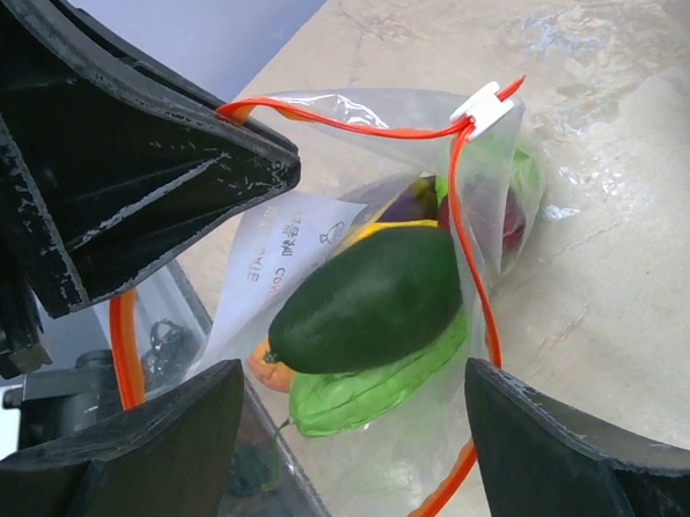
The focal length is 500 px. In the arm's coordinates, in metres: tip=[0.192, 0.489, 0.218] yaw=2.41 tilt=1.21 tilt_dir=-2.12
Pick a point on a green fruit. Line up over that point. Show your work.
Green fruit: pixel (371, 309)
Where the gripper would land: (491, 424)
Error right in the image ~ -0.016 m
Error up in the image ~ 0.036 m
Image right, in the arm's axes = (cos(yaw), sin(yaw)) = (cos(2.41), sin(2.41)) = (-0.744, 0.668)
Image up, in the arm's axes = (-sin(yaw), cos(yaw)) = (-0.668, -0.744)
Move = error right * image right + error up * image up = -0.016 * (-0.744, 0.668) + 0.036 * (-0.668, -0.744) = (-0.012, -0.037) m
New position = tip + move = (0.192, 0.489) + (-0.012, -0.037) = (0.180, 0.452) m
Length of the move = sqrt((-0.012)**2 + (-0.037)**2) = 0.039 m
Lined up before moving (within 0.02 m)? 0.039 >= 0.02, so no
